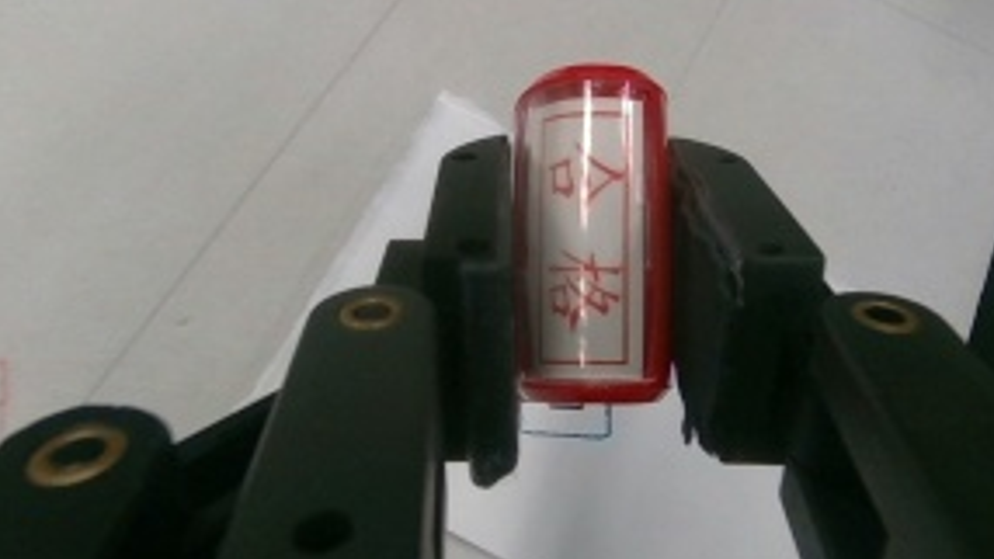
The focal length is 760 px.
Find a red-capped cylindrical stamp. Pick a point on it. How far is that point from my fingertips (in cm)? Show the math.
Where the fingertips would meet: at (568, 242), depth ~ 10.8 cm
Red-capped cylindrical stamp: at (589, 112), depth ~ 10.5 cm
Forward = object depth - fingertip depth = 10.5 - 10.8 = -0.3 cm
Right of the fingertips ~ 0.3 cm
Down from the fingertips ~ -1.8 cm
Distance = sqrt(forward**2 + right**2 + down**2) = sqrt((-0.3)**2 + 0.3**2 + (-1.8)**2) = 1.8 cm
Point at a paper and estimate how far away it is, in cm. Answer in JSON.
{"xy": [644, 526], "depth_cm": 18.9}
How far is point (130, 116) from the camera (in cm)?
21.8
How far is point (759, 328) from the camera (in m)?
0.08
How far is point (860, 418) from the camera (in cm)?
6.9
